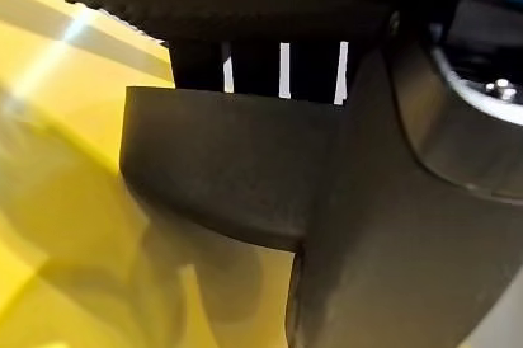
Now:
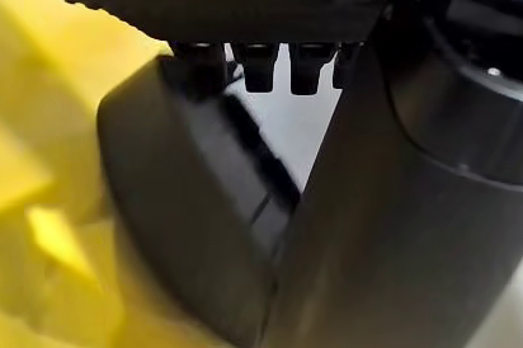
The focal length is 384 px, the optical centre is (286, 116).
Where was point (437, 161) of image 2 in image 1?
on the gripper
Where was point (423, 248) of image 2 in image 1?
on the gripper
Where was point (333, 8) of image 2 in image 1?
on the gripper
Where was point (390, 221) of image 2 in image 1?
on the gripper
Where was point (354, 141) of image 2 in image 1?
on the gripper
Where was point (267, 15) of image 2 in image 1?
on the gripper
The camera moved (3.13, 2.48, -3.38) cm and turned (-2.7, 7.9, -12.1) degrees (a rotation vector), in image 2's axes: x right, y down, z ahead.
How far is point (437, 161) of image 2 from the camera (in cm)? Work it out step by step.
Match in image 1: it moves with the camera, so can't triangulate
Depth: about 5.5 cm
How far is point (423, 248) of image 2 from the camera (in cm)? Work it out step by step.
Match in image 1: it moves with the camera, so can't triangulate
Depth: about 6.2 cm
